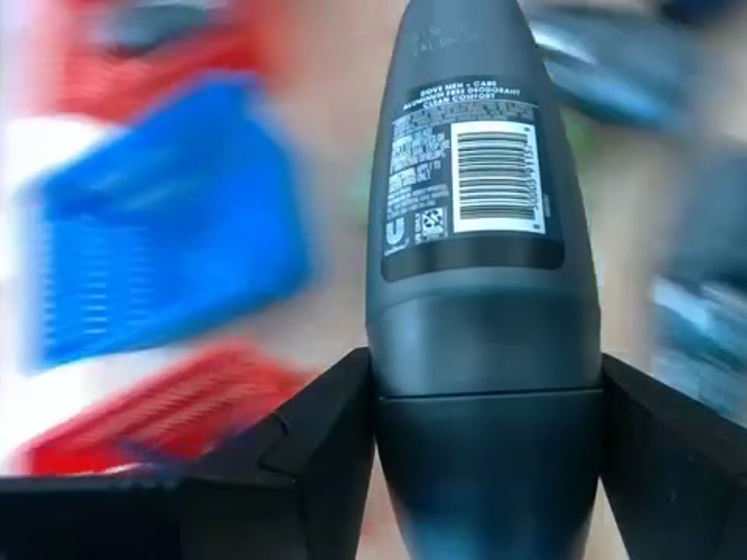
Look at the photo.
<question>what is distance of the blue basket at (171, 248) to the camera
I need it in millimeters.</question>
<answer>Roughly 293 millimeters</answer>
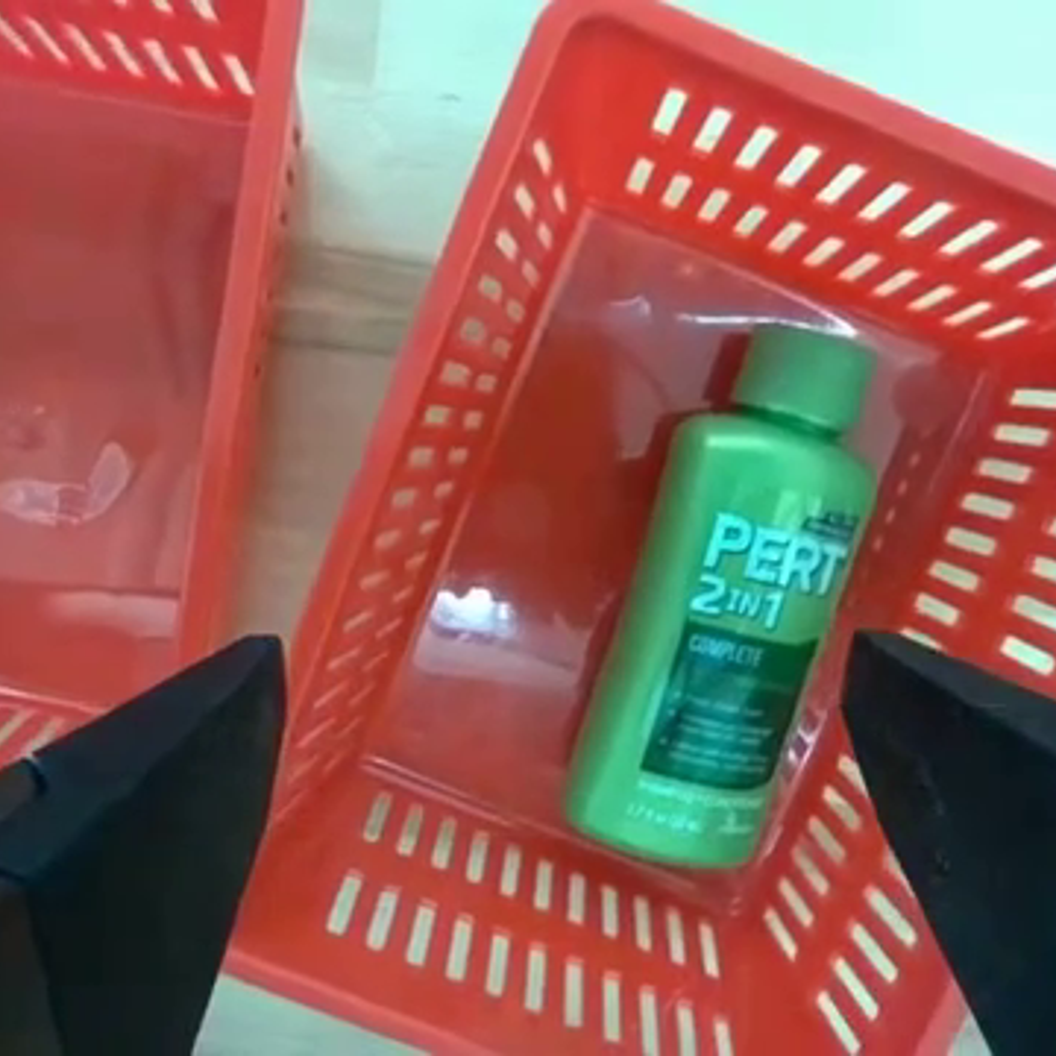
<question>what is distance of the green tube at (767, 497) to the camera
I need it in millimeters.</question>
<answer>Roughly 161 millimeters</answer>
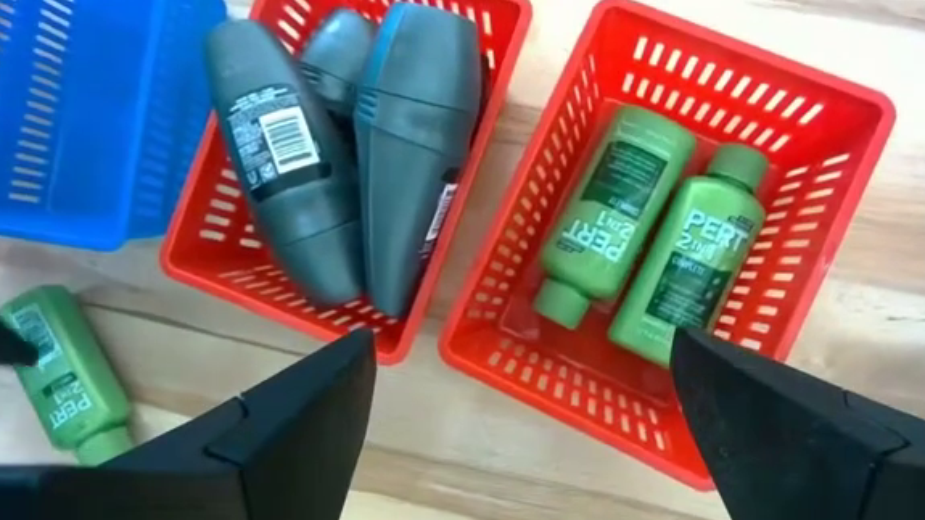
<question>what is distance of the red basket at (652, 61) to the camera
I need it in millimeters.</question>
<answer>Roughly 215 millimeters</answer>
